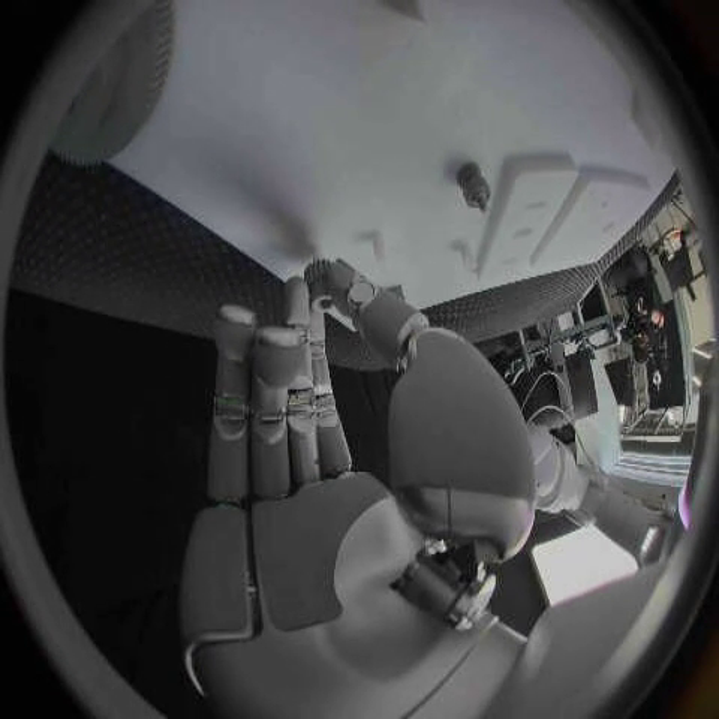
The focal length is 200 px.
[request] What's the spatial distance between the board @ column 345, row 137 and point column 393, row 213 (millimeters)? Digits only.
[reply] 51
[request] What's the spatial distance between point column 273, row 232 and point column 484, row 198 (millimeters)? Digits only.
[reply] 116
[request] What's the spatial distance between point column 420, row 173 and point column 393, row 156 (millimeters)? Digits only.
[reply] 18
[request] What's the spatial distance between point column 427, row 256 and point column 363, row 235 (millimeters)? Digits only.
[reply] 61
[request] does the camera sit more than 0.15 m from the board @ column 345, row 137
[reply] no
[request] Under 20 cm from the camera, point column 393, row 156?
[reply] yes
